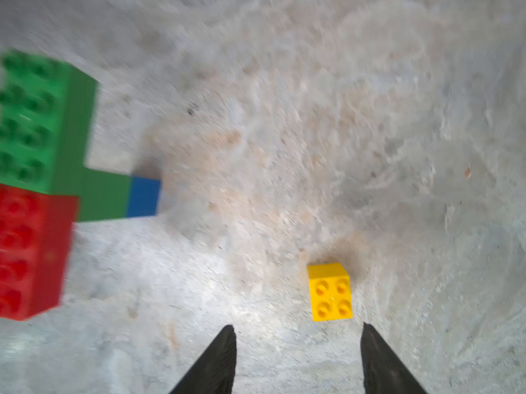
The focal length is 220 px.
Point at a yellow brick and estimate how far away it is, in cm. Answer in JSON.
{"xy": [330, 292], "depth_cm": 17.5}
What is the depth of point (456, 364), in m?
0.22
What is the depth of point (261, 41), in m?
0.21
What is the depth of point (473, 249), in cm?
21.5
